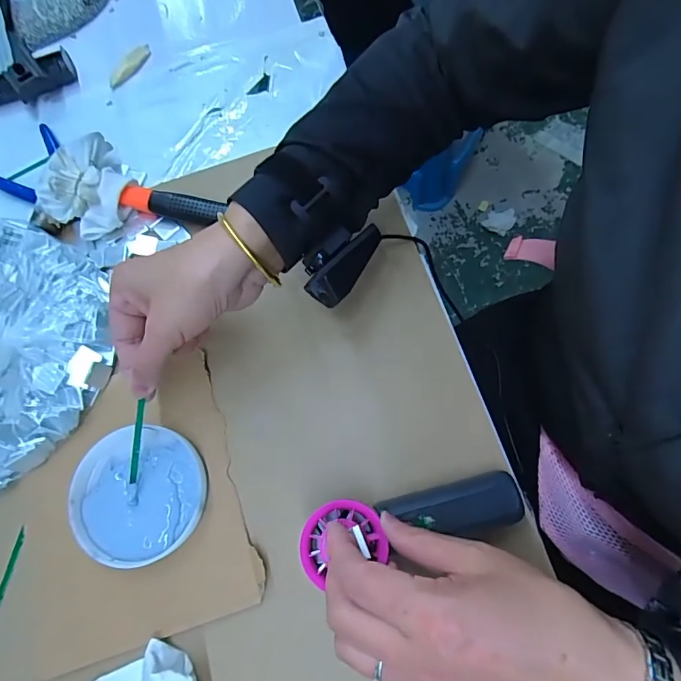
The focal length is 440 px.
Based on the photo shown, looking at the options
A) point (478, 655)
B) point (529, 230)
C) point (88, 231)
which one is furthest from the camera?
point (529, 230)

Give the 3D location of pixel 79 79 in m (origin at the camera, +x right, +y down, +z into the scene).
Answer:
(-0.287, -0.287, 0.483)

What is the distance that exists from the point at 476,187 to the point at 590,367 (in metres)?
1.078

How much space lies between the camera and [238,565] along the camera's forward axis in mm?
332

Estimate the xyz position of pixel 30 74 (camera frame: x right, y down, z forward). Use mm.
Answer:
(-319, -274, 452)

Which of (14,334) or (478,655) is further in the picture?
(14,334)

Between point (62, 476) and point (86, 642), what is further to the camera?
point (62, 476)

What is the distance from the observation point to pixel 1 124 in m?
0.472

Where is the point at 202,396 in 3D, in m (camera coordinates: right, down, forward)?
(-0.116, 0.047, 0.369)

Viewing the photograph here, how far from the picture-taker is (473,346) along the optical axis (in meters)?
0.489

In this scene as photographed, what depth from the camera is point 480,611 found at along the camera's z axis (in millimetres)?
205

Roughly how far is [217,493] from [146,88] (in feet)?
1.409

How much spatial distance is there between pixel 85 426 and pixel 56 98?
364mm

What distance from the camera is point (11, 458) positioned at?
0.343 metres

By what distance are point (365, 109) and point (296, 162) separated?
6.0cm

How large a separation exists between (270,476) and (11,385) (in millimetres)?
219

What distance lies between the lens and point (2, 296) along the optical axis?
1.216 ft

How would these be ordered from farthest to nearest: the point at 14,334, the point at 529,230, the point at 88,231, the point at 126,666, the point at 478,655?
the point at 529,230 > the point at 88,231 > the point at 14,334 > the point at 126,666 > the point at 478,655

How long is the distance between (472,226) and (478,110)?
946 millimetres

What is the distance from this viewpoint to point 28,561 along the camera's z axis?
339mm

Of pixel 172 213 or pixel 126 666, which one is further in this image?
pixel 172 213

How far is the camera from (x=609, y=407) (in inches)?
9.53

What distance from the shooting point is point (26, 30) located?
496 mm
